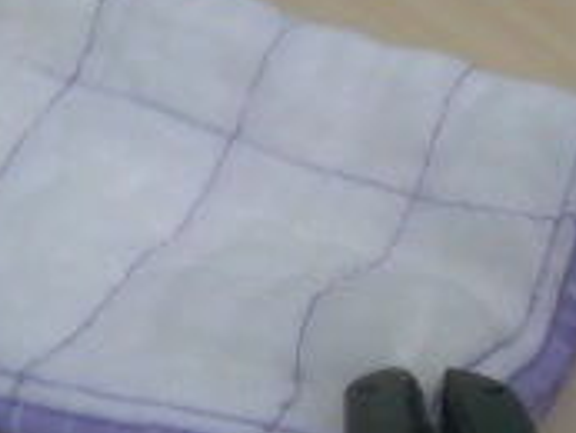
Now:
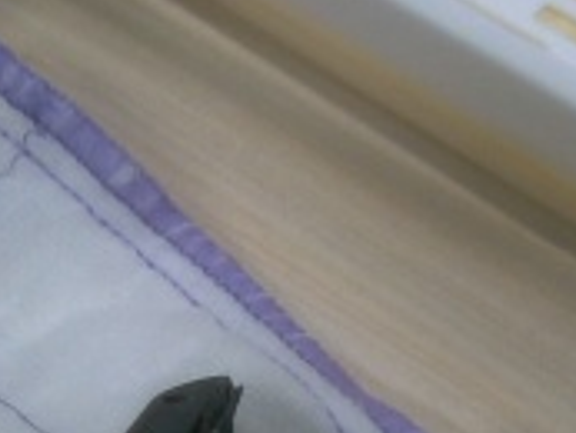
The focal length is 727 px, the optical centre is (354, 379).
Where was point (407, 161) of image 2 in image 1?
out of view
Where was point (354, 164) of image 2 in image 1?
out of view
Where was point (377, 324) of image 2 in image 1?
out of view
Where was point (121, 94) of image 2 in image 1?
out of view
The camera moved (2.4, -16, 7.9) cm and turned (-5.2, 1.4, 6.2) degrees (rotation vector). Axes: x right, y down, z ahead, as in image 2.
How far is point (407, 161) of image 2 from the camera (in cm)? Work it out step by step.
Match in image 1: out of view, so can't triangulate
Depth by eye ≈ 13.9 cm
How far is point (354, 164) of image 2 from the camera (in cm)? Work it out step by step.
Match in image 1: out of view, so can't triangulate
Depth by eye ≈ 13.8 cm
